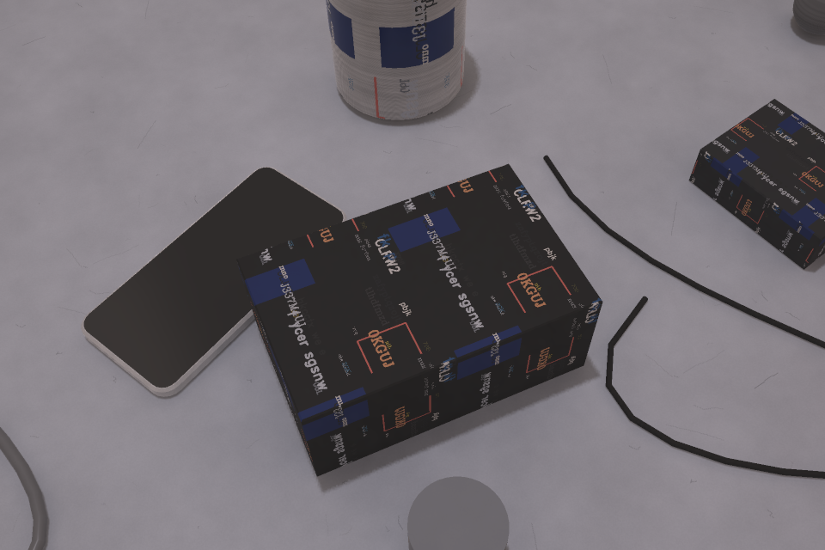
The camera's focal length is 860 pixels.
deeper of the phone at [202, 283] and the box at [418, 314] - the phone
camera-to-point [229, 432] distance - 44.8 cm
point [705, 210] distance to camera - 52.6 cm
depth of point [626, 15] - 63.2 cm
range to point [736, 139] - 51.9 cm
